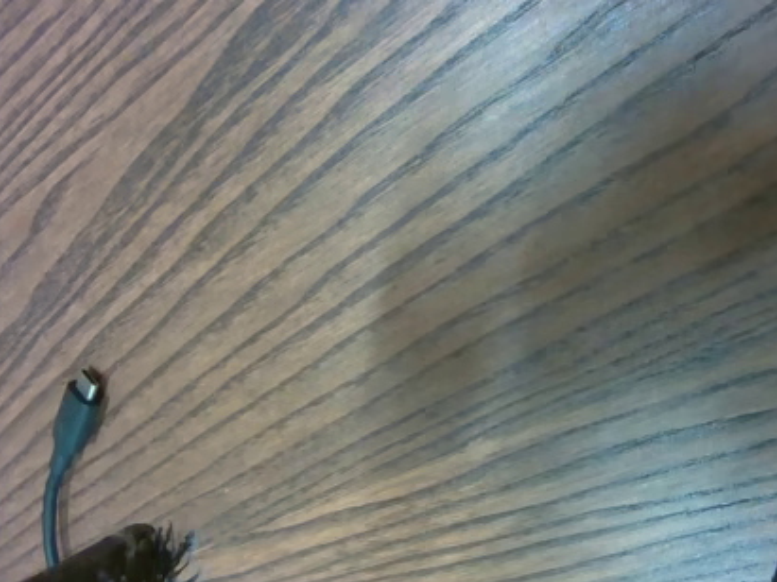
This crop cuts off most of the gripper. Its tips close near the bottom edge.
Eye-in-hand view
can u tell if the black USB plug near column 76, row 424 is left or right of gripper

Left.

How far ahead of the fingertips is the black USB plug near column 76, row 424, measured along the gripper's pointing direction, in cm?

9.9 centimetres.

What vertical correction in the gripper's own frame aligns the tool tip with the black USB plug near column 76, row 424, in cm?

Down by 3.9 centimetres.

